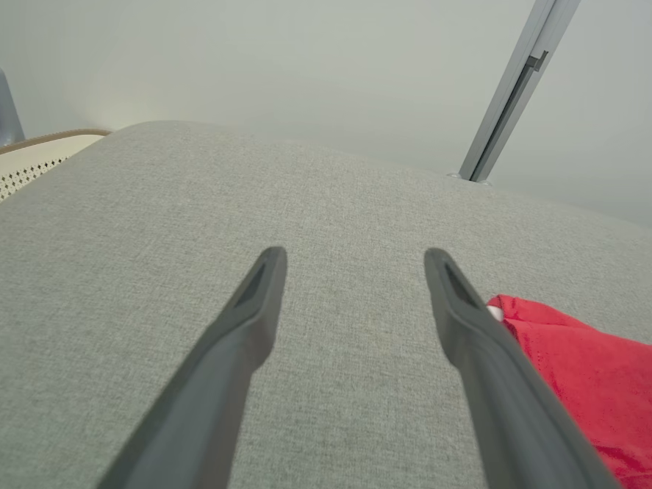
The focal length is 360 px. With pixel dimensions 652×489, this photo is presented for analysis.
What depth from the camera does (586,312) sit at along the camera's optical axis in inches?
10.49

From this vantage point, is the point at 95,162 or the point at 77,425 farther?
the point at 95,162

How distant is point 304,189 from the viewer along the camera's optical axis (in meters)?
0.349

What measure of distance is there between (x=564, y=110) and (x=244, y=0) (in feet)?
2.003

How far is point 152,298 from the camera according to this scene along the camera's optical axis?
234 millimetres

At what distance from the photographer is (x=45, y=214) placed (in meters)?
0.289

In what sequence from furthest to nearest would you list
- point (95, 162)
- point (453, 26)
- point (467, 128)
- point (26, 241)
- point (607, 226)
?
point (467, 128), point (453, 26), point (607, 226), point (95, 162), point (26, 241)

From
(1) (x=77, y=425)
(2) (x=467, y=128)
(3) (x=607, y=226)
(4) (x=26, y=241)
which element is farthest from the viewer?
(2) (x=467, y=128)

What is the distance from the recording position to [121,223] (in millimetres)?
284

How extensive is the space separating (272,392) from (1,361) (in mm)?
140

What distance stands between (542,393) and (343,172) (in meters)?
0.347

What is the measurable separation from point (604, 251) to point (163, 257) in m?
0.414

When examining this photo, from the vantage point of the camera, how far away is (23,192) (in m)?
0.322

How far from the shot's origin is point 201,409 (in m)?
0.064

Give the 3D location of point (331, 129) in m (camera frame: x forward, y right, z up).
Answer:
(0.726, 0.012, 0.234)

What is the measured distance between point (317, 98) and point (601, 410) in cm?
65.6

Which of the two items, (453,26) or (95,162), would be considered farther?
(453,26)

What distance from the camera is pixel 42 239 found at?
0.266 metres

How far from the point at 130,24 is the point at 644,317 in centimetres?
87.1

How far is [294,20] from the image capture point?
0.616 meters

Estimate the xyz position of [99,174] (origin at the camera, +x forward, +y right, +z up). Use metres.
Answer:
(0.337, -0.200, 0.062)

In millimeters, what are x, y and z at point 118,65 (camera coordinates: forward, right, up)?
(723, -401, 350)

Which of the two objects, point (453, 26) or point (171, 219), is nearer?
point (171, 219)
